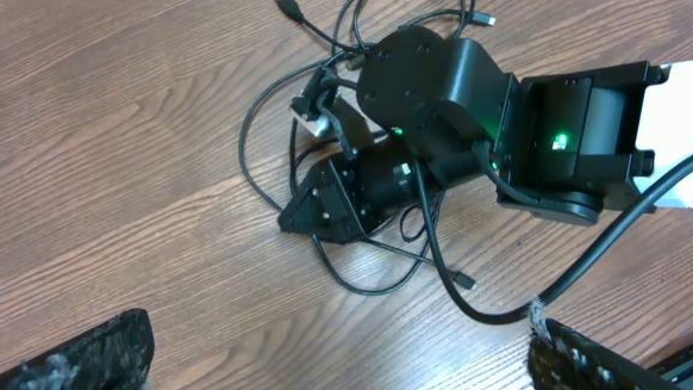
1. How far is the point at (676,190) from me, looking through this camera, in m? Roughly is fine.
0.19m
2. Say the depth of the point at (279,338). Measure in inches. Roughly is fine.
15in
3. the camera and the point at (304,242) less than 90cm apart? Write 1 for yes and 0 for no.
1
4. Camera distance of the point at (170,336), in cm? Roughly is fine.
39cm
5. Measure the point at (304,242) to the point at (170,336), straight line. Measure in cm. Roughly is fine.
17cm
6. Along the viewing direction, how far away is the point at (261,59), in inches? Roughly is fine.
17in
